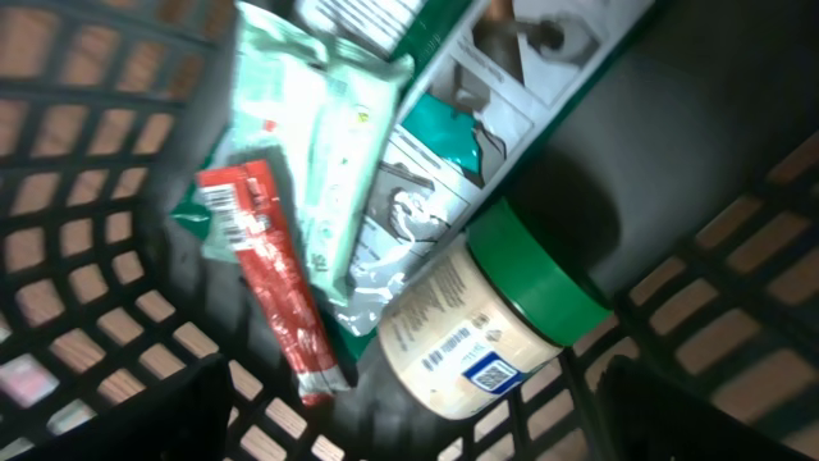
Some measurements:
### Which is safer from a crop that removes the bottom part of the photo, the green lid @ (556, 305) or the pale green pouch @ (365, 78)?
the pale green pouch

### Picture a shutter sliding down over the image from the top. Which gets covered first: the pale green pouch @ (365, 78) or the green lid @ (556, 305)?
the pale green pouch

### Suppose the green lid @ (556, 305) and a cup placed at the exact middle of the image trade positions. Which way does the cup travel, right or left?
right

### To slide the green lid @ (556, 305) away from the centre of the photo, which side of it should you push on, right or left?
left

